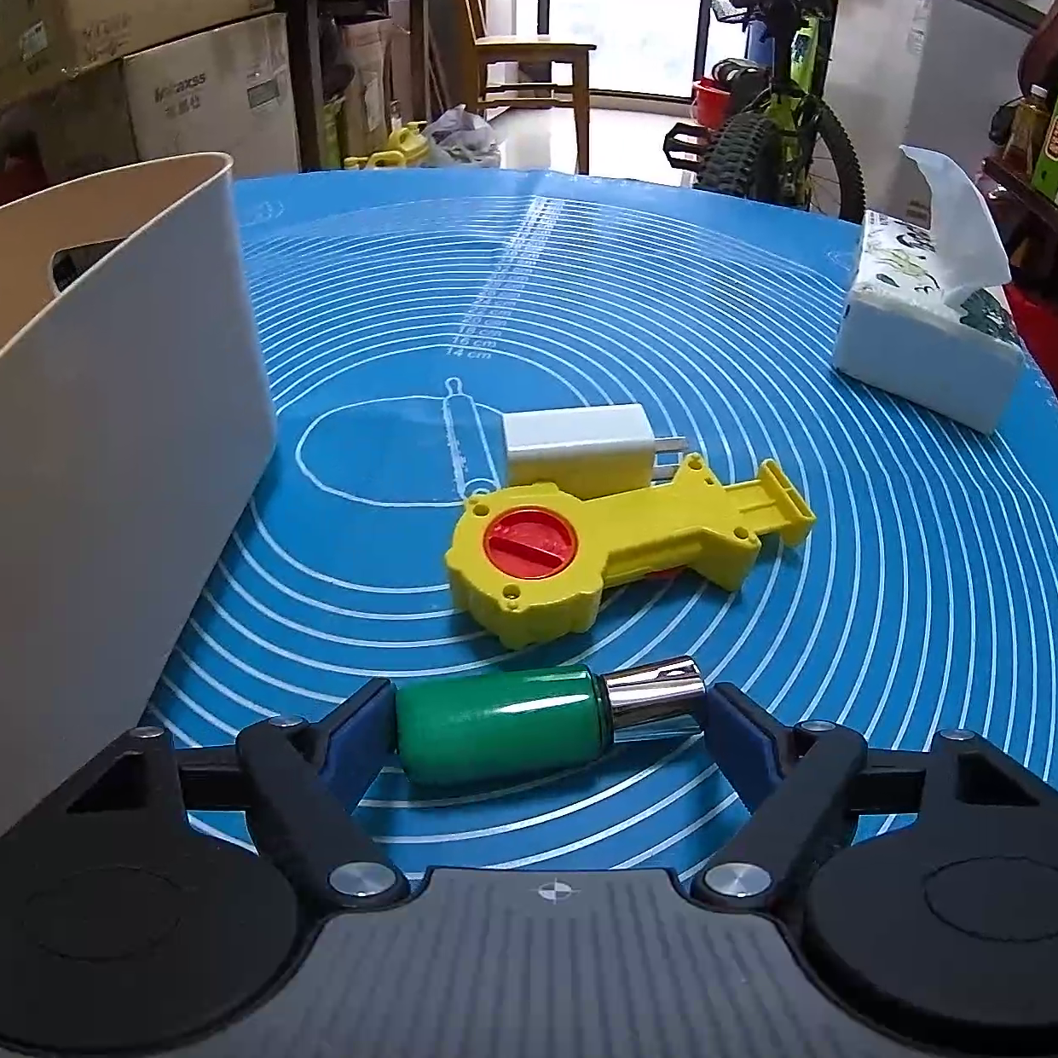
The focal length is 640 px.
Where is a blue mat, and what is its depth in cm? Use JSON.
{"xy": [855, 546], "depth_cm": 21.0}
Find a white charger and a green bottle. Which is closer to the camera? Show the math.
White charger: at (578, 453), depth ≈ 18.8 cm
Green bottle: at (502, 721), depth ≈ 13.2 cm
Depths: 13.2 < 18.8
Closer: green bottle
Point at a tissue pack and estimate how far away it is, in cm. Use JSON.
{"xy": [928, 349], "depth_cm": 24.2}
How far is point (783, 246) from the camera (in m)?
0.376
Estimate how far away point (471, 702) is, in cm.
13.3
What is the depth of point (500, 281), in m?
0.324
